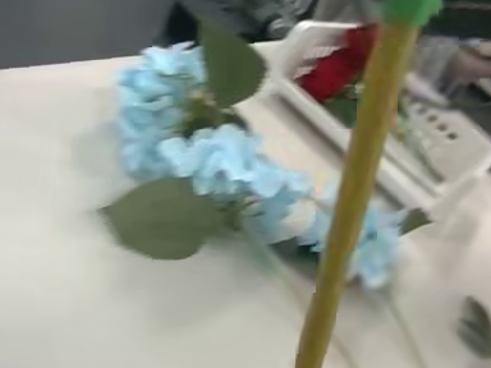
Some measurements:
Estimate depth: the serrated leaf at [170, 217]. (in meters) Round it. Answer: 0.44
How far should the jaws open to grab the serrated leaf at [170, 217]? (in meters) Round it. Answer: 0.08
